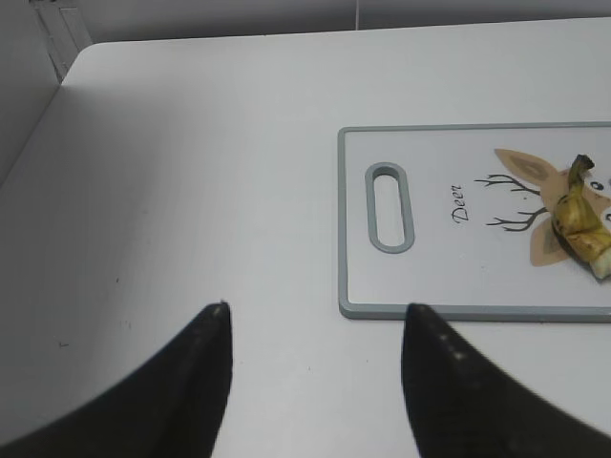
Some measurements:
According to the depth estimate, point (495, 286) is 15.1 inches from the camera.
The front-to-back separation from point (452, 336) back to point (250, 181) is 15.0 inches.
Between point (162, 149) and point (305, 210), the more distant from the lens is point (162, 149).
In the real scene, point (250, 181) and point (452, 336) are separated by 15.6 inches, point to point.
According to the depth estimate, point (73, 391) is 13.8 inches from the camera.
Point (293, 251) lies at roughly 16.6 inches from the camera.
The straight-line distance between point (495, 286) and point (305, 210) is 7.1 inches.
